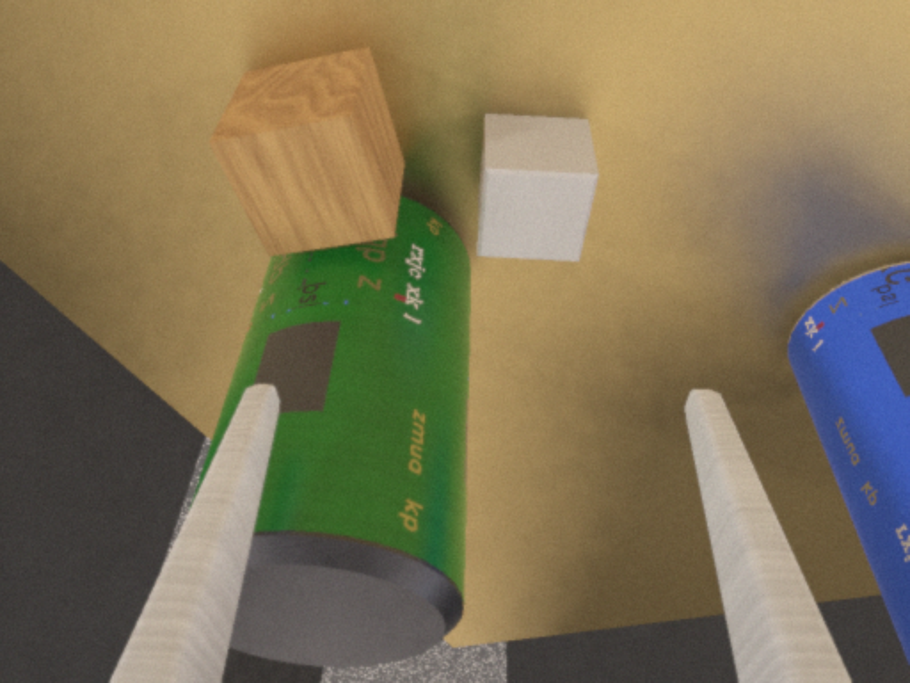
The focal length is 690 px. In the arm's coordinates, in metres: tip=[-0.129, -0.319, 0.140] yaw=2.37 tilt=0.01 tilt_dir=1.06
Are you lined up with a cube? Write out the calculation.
Cube: at (535, 187)
Where the gripper would land: (481, 145)
Error right in the image ≈ 0.014 m
Error up in the image ≈ 0.005 m (as if seen from straight overhead; perspective puts the point's pixel below the landing spot)
Image right, in the arm's axes = (cos(yaw), sin(yaw)) = (cos(2.37), sin(2.37)) = (-0.717, 0.697)
Image up, in the arm's axes = (-sin(yaw), cos(yaw)) = (-0.697, -0.717)
Move = error right × image right + error up × image up = 0.014 × (-0.717, 0.697) + 0.005 × (-0.697, -0.717) = (-0.014, 0.006) m
Goal = tip + move = (-0.129, -0.319) + (-0.014, 0.006) = (-0.143, -0.313) m
Distance to move = √((-0.014)² + 0.006²) = 0.015 m
Lined up (within 0.02 m)? 0.015 < 0.02, so yes
